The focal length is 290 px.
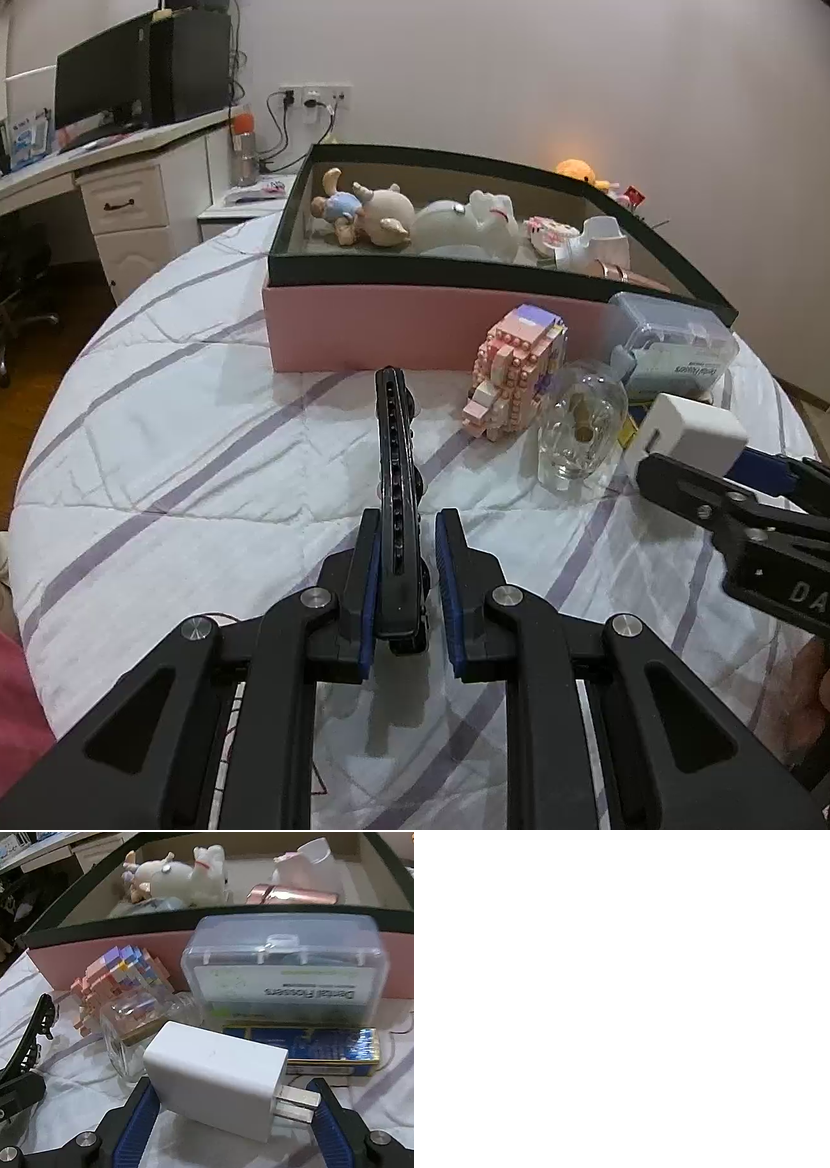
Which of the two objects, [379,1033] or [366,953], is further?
[379,1033]

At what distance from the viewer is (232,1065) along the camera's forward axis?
0.299 feet

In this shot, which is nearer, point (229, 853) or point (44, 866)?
point (229, 853)

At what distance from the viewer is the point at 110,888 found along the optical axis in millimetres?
290

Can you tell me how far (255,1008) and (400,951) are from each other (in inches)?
3.24

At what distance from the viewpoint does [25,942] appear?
0.634 feet

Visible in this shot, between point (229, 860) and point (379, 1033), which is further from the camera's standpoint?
point (229, 860)

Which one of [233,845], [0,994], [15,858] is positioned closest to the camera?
[0,994]

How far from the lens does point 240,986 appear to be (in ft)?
0.41

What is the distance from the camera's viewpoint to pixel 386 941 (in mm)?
119

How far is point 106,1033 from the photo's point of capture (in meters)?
0.14

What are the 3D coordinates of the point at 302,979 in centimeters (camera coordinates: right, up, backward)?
(3.8, 0.9, -11.2)

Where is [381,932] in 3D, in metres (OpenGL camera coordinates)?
(0.083, 0.034, -0.116)

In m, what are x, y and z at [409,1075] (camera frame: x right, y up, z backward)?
(0.098, -0.036, -0.110)

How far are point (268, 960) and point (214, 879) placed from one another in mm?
129

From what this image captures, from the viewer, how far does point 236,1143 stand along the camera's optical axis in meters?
0.12

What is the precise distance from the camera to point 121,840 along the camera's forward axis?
93.0 centimetres

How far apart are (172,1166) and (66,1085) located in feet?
0.28

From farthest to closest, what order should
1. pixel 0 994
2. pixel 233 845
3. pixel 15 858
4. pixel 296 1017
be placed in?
1. pixel 15 858
2. pixel 233 845
3. pixel 0 994
4. pixel 296 1017

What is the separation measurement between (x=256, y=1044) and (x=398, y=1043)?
0.09m

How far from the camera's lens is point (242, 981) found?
122 millimetres

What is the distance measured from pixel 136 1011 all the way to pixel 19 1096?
90 mm

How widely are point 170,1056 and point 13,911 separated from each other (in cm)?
184.2
